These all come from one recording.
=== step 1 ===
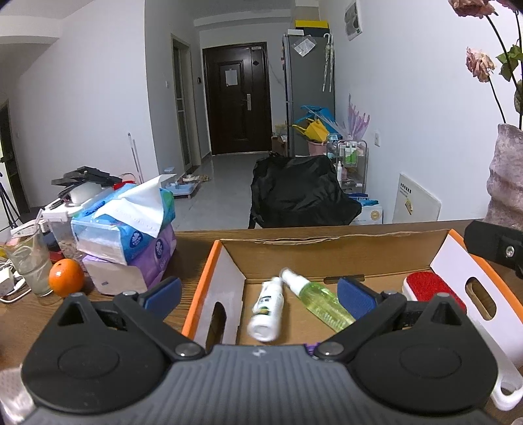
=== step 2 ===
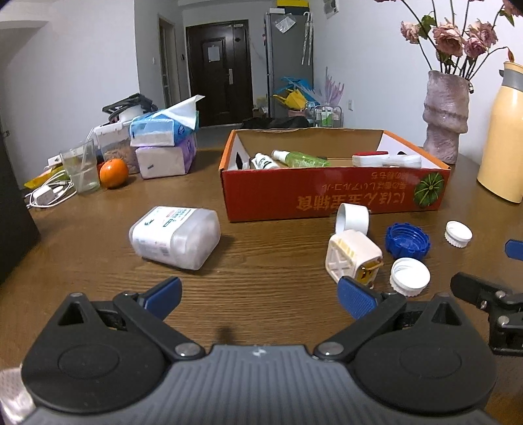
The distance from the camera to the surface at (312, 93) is 214.8 cm.
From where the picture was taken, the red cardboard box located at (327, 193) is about 28.8 cm away.
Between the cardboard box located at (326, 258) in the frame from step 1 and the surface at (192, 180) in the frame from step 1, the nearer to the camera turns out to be the cardboard box located at (326, 258) in the frame from step 1.
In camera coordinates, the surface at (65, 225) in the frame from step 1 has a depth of 29.5 cm.
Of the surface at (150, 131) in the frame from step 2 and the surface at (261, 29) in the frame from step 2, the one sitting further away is the surface at (261, 29) in the frame from step 2.
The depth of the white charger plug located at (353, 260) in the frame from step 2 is 18.6 cm.
